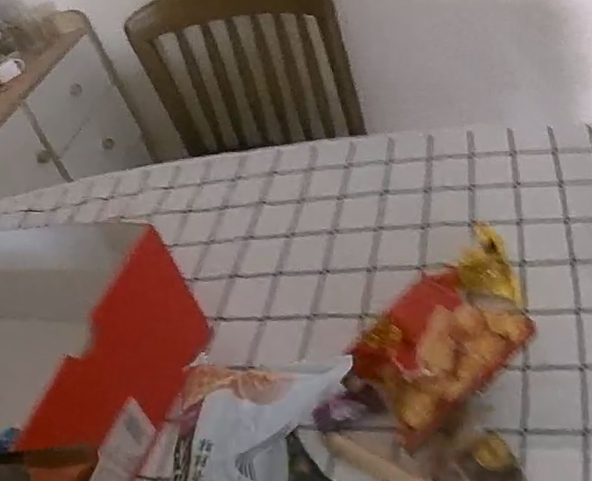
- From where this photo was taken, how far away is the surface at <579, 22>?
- Somewhere near 107.5 cm.
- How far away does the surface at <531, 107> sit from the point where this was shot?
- I'd say 120.7 cm.
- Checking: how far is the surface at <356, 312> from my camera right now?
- Depth: 45.3 cm.
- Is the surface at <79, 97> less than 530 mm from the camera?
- No
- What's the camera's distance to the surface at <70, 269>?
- Roughly 48.4 cm from the viewpoint.
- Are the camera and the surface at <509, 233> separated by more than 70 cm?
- No
